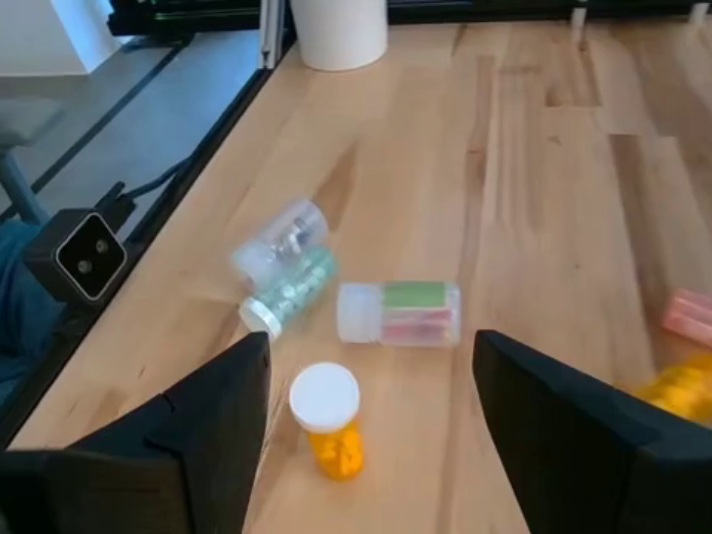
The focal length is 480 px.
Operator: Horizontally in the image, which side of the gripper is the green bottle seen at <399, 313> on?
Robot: Right.
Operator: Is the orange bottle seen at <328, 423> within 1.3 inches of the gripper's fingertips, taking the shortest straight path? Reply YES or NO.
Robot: NO.
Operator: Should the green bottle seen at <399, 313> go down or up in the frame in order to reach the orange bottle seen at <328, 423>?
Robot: Down.
